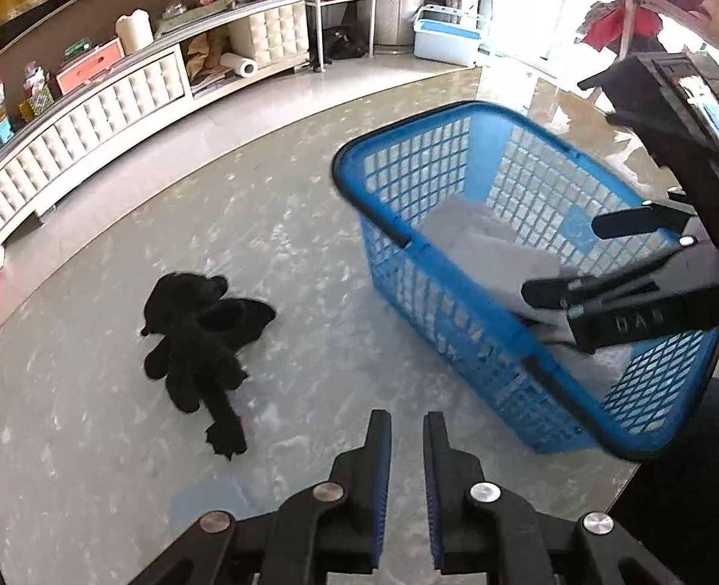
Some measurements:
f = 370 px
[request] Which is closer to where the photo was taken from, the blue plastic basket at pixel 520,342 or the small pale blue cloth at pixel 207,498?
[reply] the blue plastic basket
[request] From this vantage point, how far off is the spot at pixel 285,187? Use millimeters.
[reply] roughly 424 mm
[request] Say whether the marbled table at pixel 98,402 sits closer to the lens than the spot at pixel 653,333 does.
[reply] no
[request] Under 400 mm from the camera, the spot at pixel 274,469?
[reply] yes
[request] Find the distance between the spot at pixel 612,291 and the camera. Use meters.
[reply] roughly 0.135 m
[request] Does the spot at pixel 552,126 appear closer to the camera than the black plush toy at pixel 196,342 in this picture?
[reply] no
